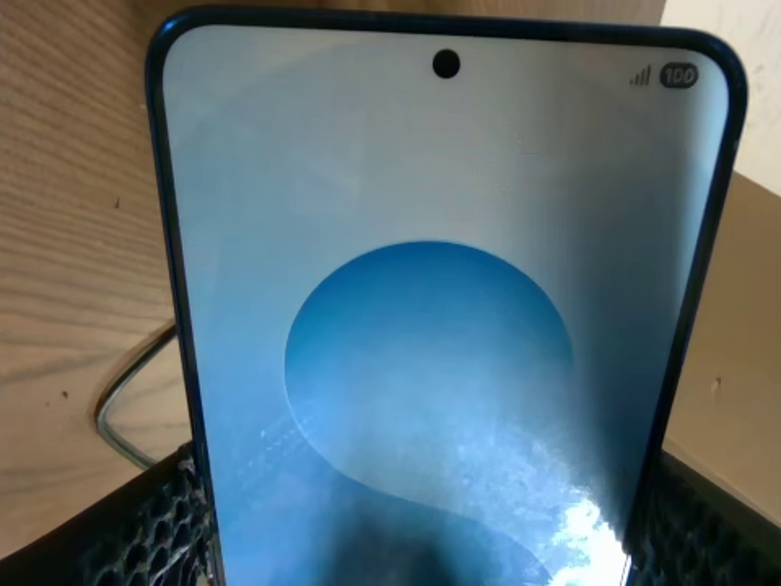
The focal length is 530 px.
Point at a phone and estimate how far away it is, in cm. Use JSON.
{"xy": [445, 178], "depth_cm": 7.1}
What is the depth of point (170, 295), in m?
0.258
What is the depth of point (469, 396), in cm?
8.1
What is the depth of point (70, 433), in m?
0.265
